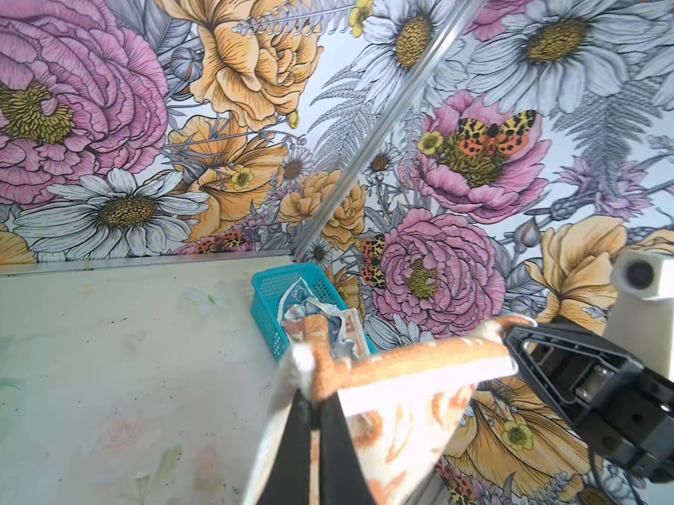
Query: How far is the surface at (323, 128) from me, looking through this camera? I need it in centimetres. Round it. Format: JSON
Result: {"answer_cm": 73}
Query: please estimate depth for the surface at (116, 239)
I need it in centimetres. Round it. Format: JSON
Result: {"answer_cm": 60}
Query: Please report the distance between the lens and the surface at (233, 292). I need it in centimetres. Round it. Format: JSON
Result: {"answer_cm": 77}
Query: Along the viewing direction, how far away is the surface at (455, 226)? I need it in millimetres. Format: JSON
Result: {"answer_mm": 736}
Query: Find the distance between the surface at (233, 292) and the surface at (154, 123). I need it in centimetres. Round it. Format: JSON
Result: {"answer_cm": 43}
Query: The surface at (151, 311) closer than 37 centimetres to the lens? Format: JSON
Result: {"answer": false}
